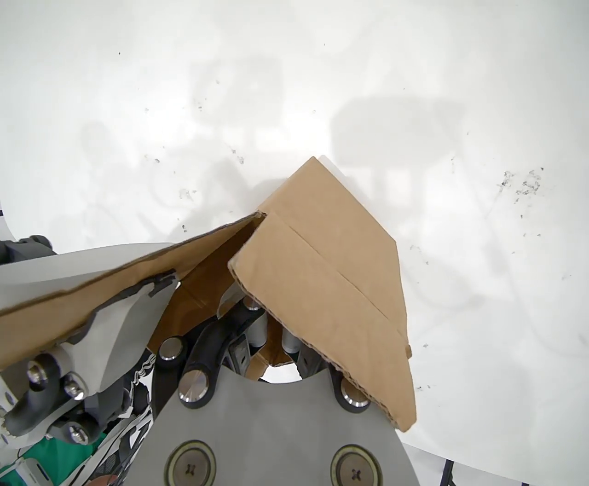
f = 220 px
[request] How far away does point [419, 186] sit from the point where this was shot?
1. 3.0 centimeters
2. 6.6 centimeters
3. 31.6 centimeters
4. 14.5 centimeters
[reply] 4
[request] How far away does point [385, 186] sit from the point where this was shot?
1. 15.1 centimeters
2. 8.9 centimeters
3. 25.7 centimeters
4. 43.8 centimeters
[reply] 1
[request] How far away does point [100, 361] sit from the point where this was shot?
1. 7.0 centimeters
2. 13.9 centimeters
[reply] 1
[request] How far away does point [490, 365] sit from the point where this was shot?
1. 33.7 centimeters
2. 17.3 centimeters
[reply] 2
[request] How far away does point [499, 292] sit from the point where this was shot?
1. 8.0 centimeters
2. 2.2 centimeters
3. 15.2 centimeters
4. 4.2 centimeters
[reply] 3
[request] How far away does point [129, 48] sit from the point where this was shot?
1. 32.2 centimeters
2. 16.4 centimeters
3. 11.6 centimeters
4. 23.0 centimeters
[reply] 2
